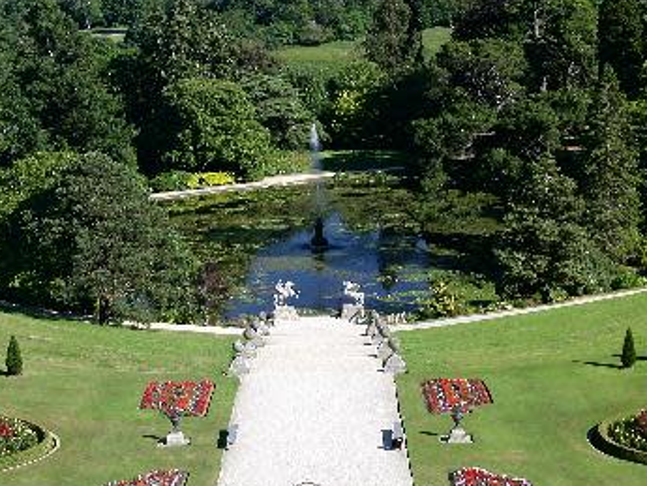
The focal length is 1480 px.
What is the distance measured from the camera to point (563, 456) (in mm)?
50824

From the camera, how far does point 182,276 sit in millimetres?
76390

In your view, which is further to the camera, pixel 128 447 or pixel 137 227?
pixel 137 227

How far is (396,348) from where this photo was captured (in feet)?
211

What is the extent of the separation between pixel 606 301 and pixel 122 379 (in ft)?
88.0

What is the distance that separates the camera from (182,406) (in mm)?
56071

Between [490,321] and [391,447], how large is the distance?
2030cm

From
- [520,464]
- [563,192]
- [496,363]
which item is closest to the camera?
[520,464]

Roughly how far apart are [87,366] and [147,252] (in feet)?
34.9

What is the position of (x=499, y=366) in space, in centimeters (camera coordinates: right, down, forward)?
(738, 519, 6251)

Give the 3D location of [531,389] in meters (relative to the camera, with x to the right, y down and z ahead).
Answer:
(8.14, 5.72, 58.38)

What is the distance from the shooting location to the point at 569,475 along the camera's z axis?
49015 millimetres

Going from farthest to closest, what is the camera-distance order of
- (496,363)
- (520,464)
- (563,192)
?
(563,192) → (496,363) → (520,464)

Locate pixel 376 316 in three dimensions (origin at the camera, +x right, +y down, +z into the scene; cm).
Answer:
(244, 341, 6939)

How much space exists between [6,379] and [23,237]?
1755 centimetres

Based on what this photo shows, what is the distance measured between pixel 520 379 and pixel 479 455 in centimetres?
911

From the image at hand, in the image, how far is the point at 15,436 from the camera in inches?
2043

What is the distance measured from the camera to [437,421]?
5460cm

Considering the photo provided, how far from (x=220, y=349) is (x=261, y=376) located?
17.9 ft

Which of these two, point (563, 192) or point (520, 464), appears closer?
point (520, 464)

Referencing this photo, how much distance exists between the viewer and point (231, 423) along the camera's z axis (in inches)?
2130

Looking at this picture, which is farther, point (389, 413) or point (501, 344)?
point (501, 344)

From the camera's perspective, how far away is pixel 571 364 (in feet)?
203
